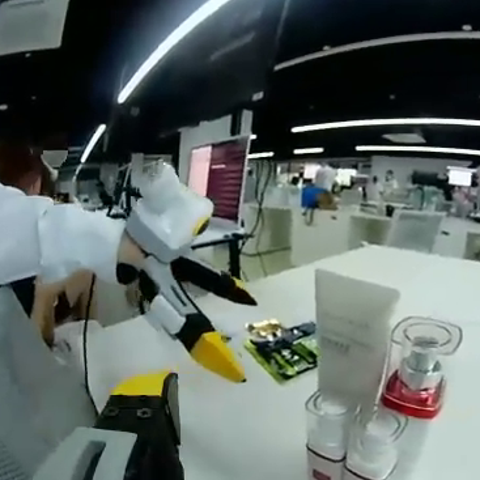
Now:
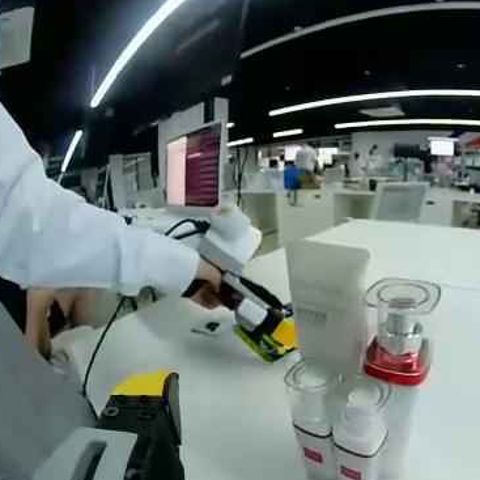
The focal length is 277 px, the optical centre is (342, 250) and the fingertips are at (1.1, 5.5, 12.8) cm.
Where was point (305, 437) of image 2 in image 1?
[317, 460]
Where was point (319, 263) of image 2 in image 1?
[349, 298]
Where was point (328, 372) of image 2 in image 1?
[349, 401]
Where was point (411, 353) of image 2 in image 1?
[428, 389]
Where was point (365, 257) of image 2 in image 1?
[395, 296]
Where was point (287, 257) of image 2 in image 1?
[316, 286]
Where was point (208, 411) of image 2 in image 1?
[215, 422]
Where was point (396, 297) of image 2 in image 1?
[420, 336]
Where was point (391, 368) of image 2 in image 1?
[408, 401]
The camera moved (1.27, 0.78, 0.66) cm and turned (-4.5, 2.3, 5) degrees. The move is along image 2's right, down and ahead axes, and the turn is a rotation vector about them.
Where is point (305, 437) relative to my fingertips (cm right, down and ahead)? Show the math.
In image 1: (317, 460)
Lens distortion: too large to triangulate
Depth by eye ≈ 14.6 cm
Right of the camera ≈ -2.4 cm
Down from the camera ≈ 11.9 cm
From the fingertips = (right, down, depth) - fingertips = (-2.4, 11.9, 14.6) - (1.1, 5.5, 12.8) = (-3.5, 6.4, 1.8) cm
Between the fingers? no
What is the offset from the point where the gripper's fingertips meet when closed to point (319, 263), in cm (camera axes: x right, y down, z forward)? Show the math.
In image 1: (349, 298)
Lens distortion: small
With the camera's turn undone = (349, 298) rotated by (4.5, -2.3, -5) degrees = (341, 276)
Parallax in x = 341 - 319 = 22 px
Pixels from centre = 341 - 342 = -1 px
Depth = (focal length · move right - pixels from centre · move ahead) / parallax = (277 · 1.27 - (-1) · 0.66) / 22 = (351.79 - (-0.66)) / 22 = 352.45 / 22 = 16.0 cm
Right of the camera = (x - centre x) · depth / focal length = (319 - 342) · 16.0 / 277 = -1.3 cm
Down from the camera = (y - centre y) · depth / focal length = (263 - 250) · 16.0 / 277 = 0.8 cm
From the fingertips = (right, down, depth) - fingertips = (-1.3, 0.8, 16.0) - (1.1, 5.5, 12.8) = (-2.4, -4.7, 3.2) cm
Between the fingers? no
